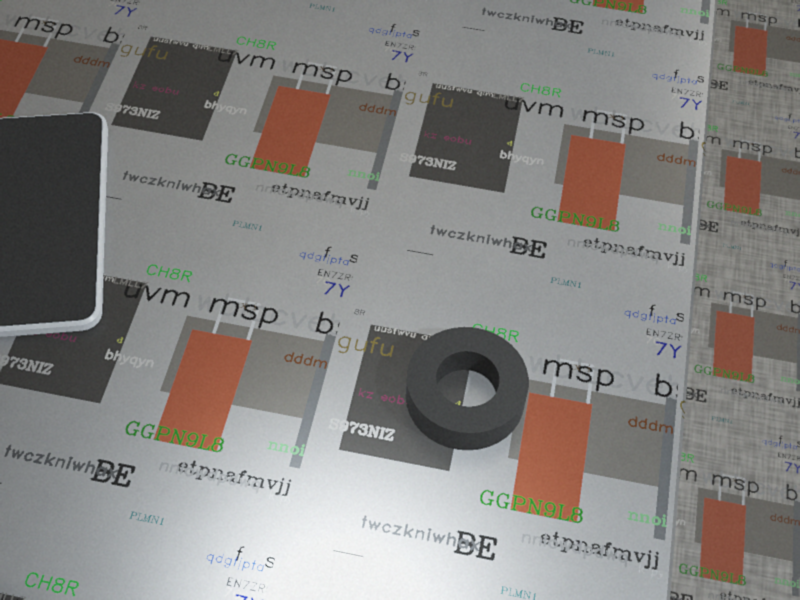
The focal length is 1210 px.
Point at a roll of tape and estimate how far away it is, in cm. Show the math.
Pixel: (457, 418)
Endpoints: (467, 327), (467, 450)
Size in pixels = 450 - 327 = 123 px
Physical size: about 6.4 cm
Depth = focal length * physical size / size in pixels = 1210 * 6.4 / 123 = 63.0 cm
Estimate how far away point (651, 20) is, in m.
0.780
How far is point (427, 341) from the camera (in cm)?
61.8
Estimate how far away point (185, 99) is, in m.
0.732
